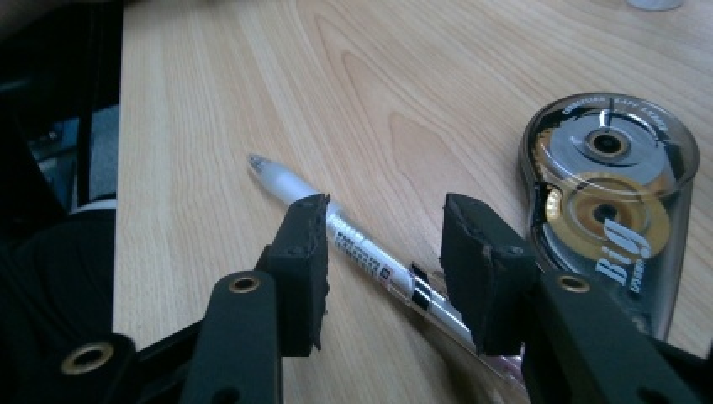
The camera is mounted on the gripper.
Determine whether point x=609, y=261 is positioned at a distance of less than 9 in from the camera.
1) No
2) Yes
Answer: 2
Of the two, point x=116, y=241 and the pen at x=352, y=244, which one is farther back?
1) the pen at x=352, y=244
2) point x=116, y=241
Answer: 2
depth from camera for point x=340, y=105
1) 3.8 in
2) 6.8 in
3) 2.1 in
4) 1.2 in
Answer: 2
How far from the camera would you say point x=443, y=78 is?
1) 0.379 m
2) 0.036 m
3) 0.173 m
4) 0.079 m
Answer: 3
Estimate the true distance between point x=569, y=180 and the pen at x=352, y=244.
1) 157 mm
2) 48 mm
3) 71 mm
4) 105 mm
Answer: 3
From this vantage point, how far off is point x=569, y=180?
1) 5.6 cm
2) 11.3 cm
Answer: 2
